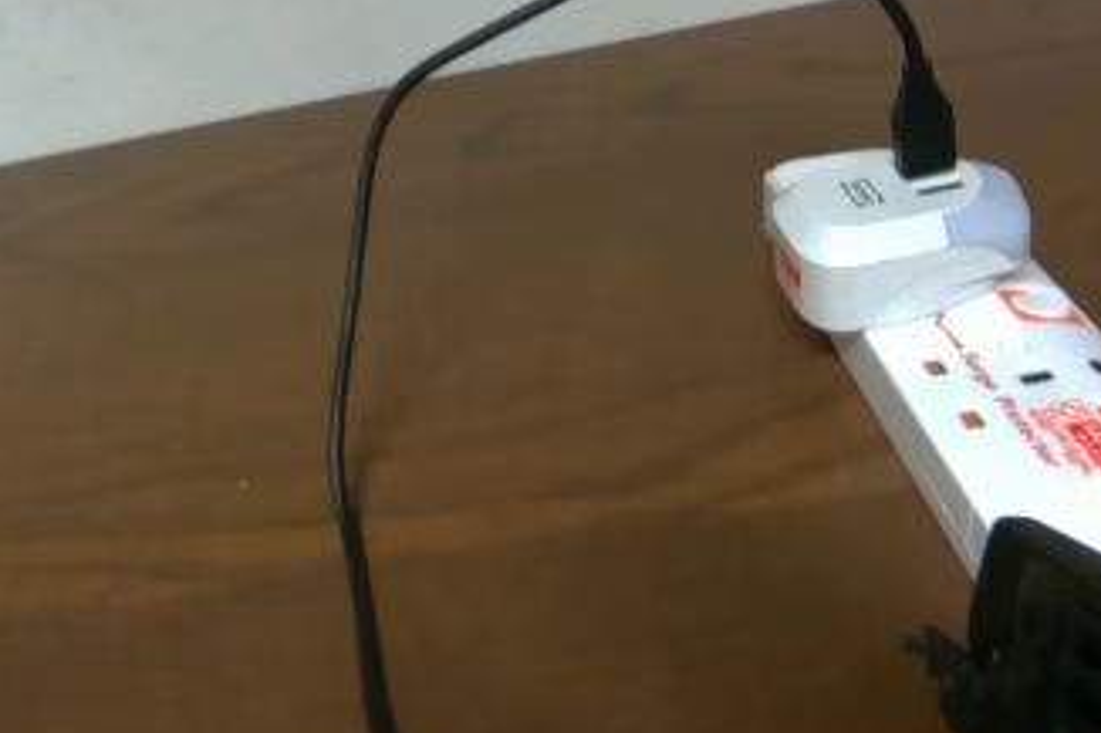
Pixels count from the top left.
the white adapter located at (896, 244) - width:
5 cm
